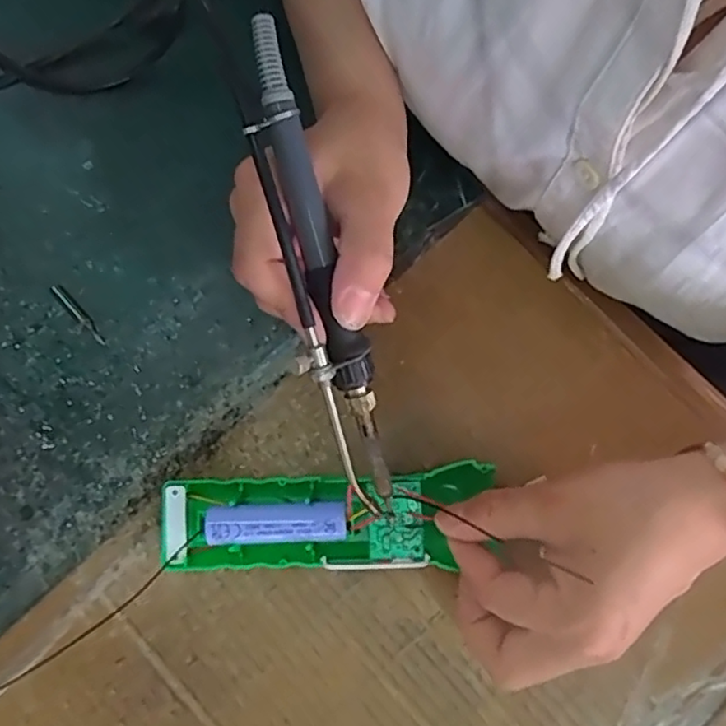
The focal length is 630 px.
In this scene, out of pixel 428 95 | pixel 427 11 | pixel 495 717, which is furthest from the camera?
pixel 495 717

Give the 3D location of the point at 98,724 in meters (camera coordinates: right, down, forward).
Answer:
(-0.125, 0.170, 0.301)

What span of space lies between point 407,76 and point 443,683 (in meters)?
0.289

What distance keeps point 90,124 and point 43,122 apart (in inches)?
0.96

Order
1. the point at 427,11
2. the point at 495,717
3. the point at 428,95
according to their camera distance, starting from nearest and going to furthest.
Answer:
the point at 427,11
the point at 428,95
the point at 495,717

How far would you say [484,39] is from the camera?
235mm

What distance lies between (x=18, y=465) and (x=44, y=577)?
57mm

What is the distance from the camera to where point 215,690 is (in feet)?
1.012

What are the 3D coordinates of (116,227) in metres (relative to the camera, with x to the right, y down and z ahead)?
(-0.133, -0.073, 0.340)

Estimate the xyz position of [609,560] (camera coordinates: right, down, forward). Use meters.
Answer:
(0.091, 0.073, 0.235)

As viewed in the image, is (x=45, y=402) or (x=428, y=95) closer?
(x=428, y=95)

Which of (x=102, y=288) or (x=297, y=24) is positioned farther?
(x=102, y=288)

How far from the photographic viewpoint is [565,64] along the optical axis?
222 millimetres

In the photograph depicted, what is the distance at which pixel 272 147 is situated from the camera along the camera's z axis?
0.236 metres

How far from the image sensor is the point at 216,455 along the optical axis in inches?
12.73

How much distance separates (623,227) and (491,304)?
3.63 inches

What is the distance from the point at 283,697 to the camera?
1.013 ft

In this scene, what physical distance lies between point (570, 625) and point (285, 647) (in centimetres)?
14.4

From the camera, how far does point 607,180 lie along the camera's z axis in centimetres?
23.4

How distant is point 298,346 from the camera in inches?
13.36

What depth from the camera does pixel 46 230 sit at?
0.336 meters

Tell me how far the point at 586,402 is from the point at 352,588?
0.155m

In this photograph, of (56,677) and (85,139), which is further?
(85,139)
